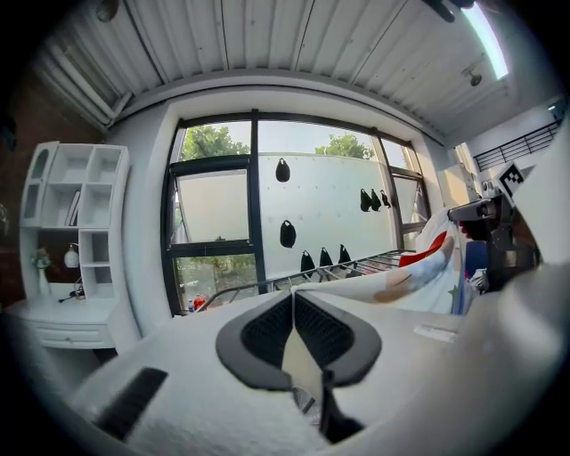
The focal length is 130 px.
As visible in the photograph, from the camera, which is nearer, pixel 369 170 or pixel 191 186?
pixel 191 186

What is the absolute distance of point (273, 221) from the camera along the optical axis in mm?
1260

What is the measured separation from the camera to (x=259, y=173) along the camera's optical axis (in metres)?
1.28

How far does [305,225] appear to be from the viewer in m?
1.30

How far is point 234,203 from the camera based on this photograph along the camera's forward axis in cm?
125.3

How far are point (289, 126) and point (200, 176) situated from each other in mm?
1168

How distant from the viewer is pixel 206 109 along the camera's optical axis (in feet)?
3.61

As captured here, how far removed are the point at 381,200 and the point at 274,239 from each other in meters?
1.39

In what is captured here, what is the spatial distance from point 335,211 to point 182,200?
1611 mm

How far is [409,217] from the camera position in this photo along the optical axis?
5.274 feet

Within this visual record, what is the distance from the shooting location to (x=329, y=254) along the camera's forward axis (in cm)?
131.2

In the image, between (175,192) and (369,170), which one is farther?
(369,170)

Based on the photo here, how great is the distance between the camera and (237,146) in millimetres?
1266

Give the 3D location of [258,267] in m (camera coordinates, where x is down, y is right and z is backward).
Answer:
(0.367, -0.257, -1.096)

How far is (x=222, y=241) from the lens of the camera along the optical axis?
1093 mm

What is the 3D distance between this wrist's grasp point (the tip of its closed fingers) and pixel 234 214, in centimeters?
126.2

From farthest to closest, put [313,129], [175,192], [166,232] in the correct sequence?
1. [313,129]
2. [175,192]
3. [166,232]

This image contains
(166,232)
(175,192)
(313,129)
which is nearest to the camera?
(166,232)

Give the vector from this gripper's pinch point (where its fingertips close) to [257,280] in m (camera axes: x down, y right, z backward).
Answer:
(0.428, -0.273, -0.969)

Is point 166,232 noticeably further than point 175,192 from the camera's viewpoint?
No

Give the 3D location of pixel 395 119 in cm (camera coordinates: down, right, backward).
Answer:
(-152.3, 154.9, -133.8)

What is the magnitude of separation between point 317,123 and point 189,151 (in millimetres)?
1572

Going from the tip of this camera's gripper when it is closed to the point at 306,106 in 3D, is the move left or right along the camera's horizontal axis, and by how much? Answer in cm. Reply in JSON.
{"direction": "right", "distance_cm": 19.8}

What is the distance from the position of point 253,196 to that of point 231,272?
0.75 m

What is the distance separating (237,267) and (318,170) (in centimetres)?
130.0

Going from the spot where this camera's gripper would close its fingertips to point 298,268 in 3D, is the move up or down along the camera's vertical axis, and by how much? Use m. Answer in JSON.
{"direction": "down", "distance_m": 0.369}

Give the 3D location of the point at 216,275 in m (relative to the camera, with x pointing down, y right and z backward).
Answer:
(0.495, -0.697, -1.163)
